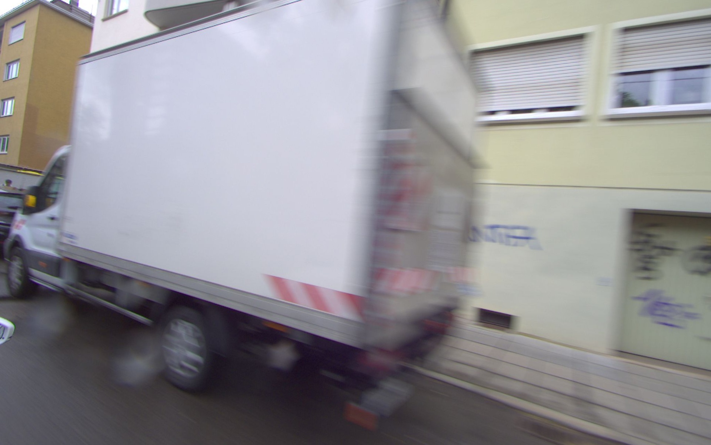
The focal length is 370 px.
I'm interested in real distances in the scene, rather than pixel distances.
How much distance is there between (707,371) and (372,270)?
6.42 metres

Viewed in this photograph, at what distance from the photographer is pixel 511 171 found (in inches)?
264

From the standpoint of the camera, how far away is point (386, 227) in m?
2.11

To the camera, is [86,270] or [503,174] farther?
[503,174]

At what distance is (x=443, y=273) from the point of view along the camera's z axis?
2.91 metres

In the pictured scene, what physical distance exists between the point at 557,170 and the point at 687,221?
200cm

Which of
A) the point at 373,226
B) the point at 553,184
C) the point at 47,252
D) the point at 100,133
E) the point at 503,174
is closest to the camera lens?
the point at 373,226

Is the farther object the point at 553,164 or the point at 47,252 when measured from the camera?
the point at 553,164

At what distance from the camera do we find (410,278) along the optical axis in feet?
7.93

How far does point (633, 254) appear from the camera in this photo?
19.8 feet

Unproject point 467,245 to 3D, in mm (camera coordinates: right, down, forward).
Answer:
(1066, 120, 3536)

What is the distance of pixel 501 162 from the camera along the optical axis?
6.82 meters

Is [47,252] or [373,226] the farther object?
[47,252]

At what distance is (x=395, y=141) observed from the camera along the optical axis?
2.20 meters

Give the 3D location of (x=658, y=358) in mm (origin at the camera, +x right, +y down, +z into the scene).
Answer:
(4763, 1911, 5781)

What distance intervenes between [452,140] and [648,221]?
5.11 m

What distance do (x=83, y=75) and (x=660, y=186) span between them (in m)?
8.07

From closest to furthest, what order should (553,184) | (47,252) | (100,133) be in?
(100,133) → (47,252) → (553,184)

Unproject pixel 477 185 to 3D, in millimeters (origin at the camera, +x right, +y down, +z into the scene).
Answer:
(1158, -433, 3520)

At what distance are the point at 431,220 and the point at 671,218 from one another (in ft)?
18.7

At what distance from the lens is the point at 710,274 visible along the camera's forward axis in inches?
218

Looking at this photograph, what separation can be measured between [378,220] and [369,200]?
135 mm

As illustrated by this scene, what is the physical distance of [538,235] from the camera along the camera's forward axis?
6.42 metres
